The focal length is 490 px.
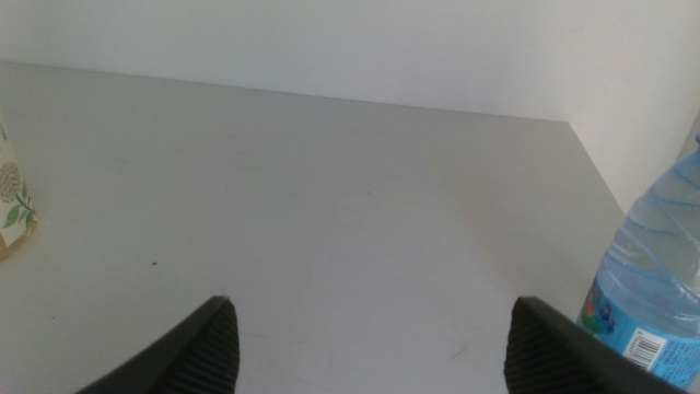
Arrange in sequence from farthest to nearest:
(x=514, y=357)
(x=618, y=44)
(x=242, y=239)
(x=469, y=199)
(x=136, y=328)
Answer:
(x=618, y=44) > (x=469, y=199) > (x=242, y=239) > (x=136, y=328) > (x=514, y=357)

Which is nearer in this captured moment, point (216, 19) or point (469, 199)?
point (469, 199)

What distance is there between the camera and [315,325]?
0.313m

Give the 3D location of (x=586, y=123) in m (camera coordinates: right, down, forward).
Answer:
(0.299, -0.093, 0.628)

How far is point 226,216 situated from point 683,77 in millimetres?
548

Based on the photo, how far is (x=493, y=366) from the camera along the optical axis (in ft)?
0.979

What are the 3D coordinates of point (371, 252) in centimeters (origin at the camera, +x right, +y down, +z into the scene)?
(1.6, 4.3, 37.9)

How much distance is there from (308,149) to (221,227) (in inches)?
6.02

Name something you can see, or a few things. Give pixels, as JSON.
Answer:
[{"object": "clear water bottle", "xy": [656, 278]}]

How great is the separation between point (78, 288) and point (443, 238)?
0.872 feet

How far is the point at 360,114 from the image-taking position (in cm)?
59.7

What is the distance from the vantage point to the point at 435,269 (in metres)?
0.368

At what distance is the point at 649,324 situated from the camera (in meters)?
0.246

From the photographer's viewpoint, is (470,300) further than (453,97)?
No

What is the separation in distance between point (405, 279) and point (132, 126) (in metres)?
0.343

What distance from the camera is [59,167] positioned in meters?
0.443

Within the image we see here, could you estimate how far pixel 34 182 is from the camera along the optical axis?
1.386ft

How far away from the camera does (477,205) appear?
449mm
